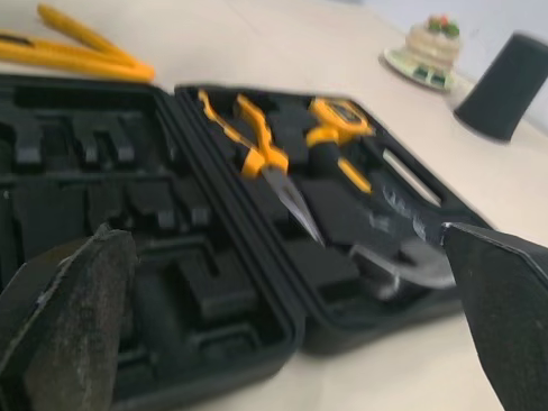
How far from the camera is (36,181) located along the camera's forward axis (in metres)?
0.235

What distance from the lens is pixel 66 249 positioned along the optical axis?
0.075 meters

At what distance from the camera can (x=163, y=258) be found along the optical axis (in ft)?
0.731

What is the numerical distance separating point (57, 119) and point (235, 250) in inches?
6.00

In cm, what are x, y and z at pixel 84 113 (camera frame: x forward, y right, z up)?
(28.9, -12.6, 6.1)

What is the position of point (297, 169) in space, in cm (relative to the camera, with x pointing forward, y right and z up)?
(32.1, 1.6, 2.7)

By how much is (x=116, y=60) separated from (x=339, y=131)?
0.669 ft

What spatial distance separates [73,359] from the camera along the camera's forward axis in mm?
65

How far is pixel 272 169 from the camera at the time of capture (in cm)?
29.8

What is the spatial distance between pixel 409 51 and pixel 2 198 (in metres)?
0.592

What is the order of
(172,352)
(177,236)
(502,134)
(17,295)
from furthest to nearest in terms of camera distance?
(502,134) > (177,236) > (172,352) > (17,295)

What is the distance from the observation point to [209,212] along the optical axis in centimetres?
24.9

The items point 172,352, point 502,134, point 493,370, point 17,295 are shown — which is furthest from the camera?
point 502,134

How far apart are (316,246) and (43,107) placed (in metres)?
0.199

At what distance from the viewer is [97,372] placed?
2.93 inches

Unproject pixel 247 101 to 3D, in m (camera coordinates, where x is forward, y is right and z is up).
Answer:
(0.368, -0.023, 0.087)

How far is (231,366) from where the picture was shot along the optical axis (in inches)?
6.84

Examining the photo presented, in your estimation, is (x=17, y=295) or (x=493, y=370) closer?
(x=17, y=295)

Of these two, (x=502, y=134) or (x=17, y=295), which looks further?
(x=502, y=134)

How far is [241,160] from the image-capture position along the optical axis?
0.960 ft

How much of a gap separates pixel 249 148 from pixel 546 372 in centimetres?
24.8

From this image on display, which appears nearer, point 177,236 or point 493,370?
point 493,370

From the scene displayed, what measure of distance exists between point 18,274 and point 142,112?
10.54 inches
